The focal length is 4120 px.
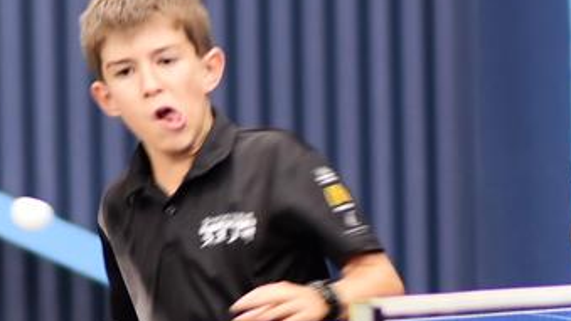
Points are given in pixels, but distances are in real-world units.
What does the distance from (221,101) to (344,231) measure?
4195 mm

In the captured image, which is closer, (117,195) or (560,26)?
(117,195)

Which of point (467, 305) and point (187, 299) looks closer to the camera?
point (467, 305)

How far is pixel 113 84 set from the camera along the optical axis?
22.7ft

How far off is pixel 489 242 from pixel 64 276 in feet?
3.88

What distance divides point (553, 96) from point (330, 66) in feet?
1.99

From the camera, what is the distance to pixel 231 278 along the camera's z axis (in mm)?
6800

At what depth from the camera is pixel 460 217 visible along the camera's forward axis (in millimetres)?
11137

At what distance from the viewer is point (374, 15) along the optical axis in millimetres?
11027

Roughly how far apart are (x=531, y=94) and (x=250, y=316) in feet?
15.7

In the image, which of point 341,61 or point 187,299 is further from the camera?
point 341,61

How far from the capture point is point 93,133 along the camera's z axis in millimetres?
10787

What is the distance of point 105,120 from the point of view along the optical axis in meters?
10.8

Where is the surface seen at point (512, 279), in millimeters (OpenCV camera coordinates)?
(613, 323, 11114)

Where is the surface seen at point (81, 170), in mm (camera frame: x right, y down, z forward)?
(-531, 26, 10751)

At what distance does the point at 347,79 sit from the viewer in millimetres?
11037

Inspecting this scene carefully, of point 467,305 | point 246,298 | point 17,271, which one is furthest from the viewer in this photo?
point 17,271

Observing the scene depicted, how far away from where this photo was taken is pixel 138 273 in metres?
6.94

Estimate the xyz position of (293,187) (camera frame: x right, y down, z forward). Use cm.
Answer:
(1, 4, 679)

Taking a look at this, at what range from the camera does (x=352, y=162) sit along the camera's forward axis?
1103 cm

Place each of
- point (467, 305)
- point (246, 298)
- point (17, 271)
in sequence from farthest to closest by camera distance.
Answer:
point (17, 271) > point (246, 298) > point (467, 305)

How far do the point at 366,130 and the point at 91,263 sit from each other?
3.27 feet

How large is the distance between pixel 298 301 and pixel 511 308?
5.86 ft
